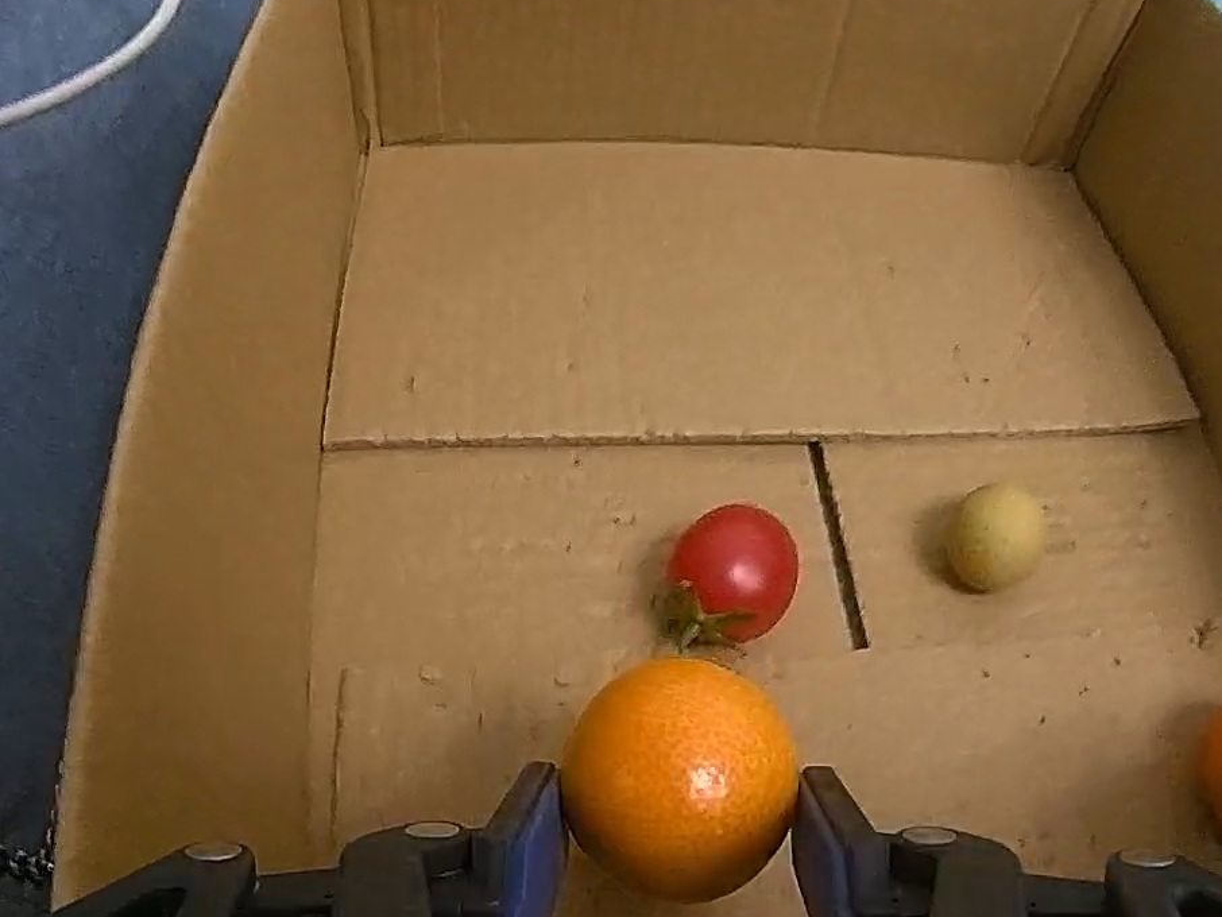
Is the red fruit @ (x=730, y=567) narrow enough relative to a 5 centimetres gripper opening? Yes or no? Yes
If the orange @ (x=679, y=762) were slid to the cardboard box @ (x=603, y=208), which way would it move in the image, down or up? up
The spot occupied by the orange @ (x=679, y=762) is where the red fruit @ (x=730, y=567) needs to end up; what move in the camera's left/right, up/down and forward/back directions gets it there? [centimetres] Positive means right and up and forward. -1.1, -2.4, -9.6
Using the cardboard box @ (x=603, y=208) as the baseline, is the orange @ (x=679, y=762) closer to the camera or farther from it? closer
